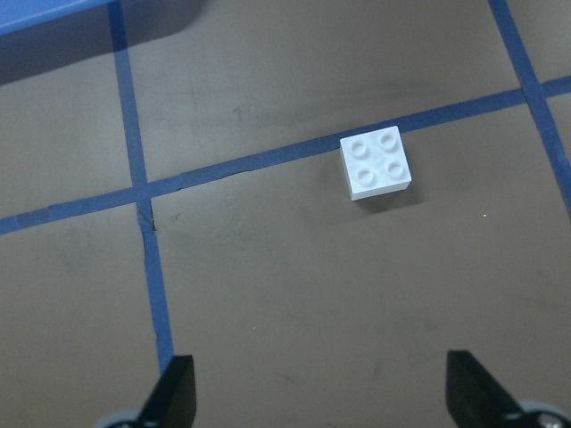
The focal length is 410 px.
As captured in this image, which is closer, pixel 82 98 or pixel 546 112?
pixel 546 112

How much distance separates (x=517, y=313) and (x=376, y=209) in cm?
9.2

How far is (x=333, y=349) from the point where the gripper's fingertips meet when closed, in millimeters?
69

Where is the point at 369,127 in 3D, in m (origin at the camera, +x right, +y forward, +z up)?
(0.049, 0.247, 0.051)

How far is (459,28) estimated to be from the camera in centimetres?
25.2

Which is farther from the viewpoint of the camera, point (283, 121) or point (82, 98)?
point (82, 98)

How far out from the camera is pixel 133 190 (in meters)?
0.26

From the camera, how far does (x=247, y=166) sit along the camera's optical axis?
0.827 ft

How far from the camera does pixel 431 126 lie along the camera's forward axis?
243 mm

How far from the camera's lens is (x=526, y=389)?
21.1 cm

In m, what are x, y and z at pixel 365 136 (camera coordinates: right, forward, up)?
(0.042, 0.226, 0.042)

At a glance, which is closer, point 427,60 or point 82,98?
point 427,60

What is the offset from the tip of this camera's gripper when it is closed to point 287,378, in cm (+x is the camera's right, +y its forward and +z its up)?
(-1.2, 6.6, -3.2)

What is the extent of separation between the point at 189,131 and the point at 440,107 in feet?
0.50

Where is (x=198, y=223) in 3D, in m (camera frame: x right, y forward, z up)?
(-0.053, 0.249, -0.006)

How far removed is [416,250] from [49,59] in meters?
0.27

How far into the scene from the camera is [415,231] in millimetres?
233

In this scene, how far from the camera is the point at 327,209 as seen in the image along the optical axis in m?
0.24

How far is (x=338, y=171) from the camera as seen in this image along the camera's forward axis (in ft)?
0.80

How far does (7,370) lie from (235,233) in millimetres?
160

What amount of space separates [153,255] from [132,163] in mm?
61

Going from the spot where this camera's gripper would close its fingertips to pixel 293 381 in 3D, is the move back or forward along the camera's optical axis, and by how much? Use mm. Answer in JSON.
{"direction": "forward", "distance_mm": 66}

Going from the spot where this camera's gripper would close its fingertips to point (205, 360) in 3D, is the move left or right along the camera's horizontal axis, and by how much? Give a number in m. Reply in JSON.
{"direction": "left", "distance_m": 0.058}

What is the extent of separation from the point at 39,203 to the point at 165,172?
0.09 meters

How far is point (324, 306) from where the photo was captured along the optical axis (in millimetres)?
231
